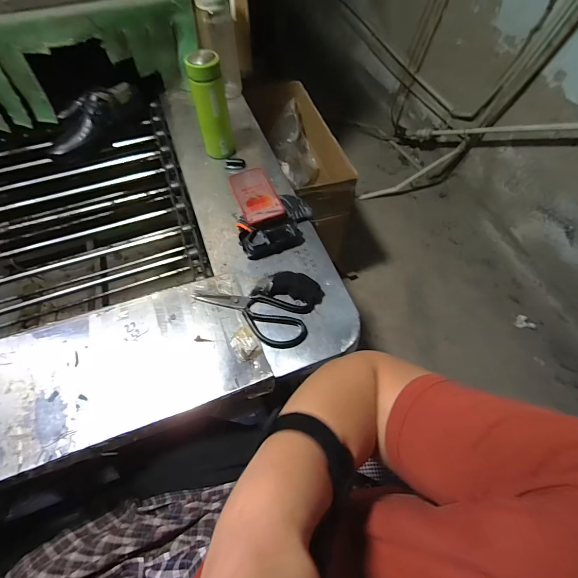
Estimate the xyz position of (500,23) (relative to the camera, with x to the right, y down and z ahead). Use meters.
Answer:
(0.684, -0.859, 1.078)

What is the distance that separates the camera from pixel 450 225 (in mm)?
1502

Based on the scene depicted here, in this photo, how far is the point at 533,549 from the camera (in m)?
0.185

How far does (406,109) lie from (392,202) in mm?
470

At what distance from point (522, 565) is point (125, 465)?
655mm

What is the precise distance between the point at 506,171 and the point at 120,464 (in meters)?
1.509

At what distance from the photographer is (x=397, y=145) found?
1.723 metres

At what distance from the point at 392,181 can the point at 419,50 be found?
1.751 ft

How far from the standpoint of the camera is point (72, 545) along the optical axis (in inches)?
21.75

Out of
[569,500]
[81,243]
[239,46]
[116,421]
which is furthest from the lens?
[81,243]

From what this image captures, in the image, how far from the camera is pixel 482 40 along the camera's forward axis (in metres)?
1.158

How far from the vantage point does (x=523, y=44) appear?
102.1cm

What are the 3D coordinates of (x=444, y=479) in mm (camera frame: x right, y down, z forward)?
(109, 134, 234)

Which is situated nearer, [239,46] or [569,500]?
[569,500]

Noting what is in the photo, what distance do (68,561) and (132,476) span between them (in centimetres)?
14.4

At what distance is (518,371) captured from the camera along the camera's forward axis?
1300 mm

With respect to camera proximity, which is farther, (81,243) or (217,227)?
(81,243)

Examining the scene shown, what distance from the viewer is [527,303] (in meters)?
1.372

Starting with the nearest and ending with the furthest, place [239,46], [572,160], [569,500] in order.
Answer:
[569,500], [239,46], [572,160]

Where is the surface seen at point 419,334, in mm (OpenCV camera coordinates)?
(514, 180, 1310)

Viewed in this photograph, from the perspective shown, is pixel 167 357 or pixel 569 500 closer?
pixel 569 500

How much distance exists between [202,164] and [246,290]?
1.115 ft

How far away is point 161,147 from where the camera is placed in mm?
806
